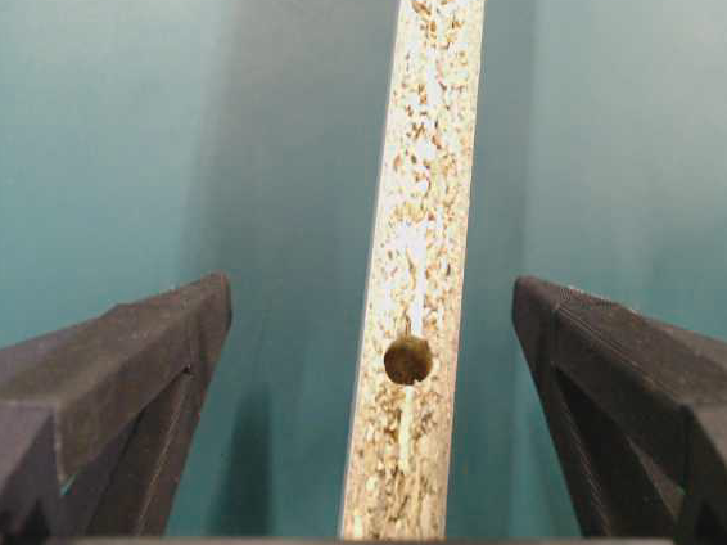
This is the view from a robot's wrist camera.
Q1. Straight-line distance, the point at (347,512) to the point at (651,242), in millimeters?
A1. 102 mm

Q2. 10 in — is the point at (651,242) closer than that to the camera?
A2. Yes

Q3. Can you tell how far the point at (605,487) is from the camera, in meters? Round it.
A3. 0.13 m

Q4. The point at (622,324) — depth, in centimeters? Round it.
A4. 13 cm

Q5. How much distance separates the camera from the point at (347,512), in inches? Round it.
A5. 5 in

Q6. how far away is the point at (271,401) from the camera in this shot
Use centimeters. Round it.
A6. 17 cm

